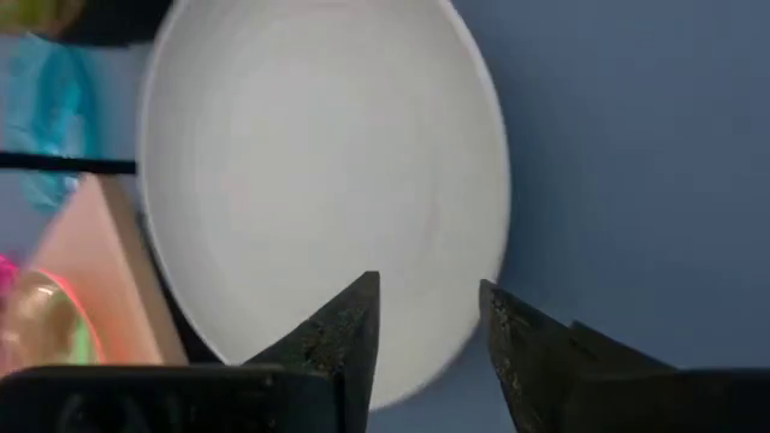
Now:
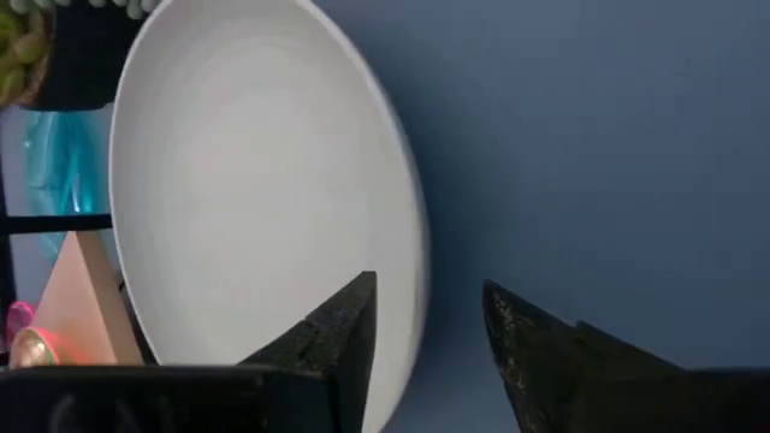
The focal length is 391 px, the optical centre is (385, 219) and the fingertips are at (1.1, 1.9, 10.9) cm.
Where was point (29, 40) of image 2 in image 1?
out of view
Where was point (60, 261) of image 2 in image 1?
[74, 203]
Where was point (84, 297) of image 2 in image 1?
[104, 243]
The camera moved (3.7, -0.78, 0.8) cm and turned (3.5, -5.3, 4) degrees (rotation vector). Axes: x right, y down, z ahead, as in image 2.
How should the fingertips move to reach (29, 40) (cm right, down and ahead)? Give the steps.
Match in image 1: out of view, so can't triangulate
Depth by eye ≈ 18.2 cm
Right of the camera ≈ -16.8 cm
Down from the camera ≈ -8.5 cm
From the fingertips = (right, down, depth) - fingertips = (-16.8, -8.5, 18.2) - (1.1, 1.9, 10.9) = (-17.9, -10.4, 7.3) cm
Between the fingers? no
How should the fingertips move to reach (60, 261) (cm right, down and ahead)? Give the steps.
Match in image 1: (74, 203)
Lens distortion: small
Corrected for the turn = (74, 203) rotated by (-3.5, 5.3, -4) degrees = (129, 246)
Disparity in x = 129 - 60 = 69 px
Pixels from centre = 129 - 385 = -256 px
Depth = (focal length × move right - pixels from centre × move ahead) / disparity = (391 × 3.7 - (-256) × 0.8) / 69 = (1446.7 - (-204.8)) / 69 = 1651.5 / 69 = 23.9 cm
Right of the camera ≈ -20.1 cm
Down from the camera ≈ 2.6 cm
From the fingertips = (right, down, depth) - fingertips = (-20.1, 2.6, 23.9) - (1.1, 1.9, 10.9) = (-21.2, 0.7, 13.0) cm
Between the fingers? no
